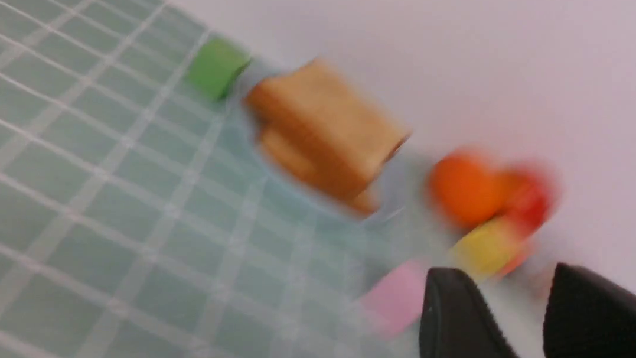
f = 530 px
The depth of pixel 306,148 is four hundred fourteen millimetres.
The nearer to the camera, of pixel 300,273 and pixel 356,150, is pixel 300,273.
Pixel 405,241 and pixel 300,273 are one hundred thirty-nine millimetres apart.
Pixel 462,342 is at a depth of eighty-nine millimetres.
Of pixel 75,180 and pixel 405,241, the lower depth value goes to pixel 75,180.
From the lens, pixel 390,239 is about four hundred forty-two millimetres away.
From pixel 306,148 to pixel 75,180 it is one hundred seventy-eight millimetres.
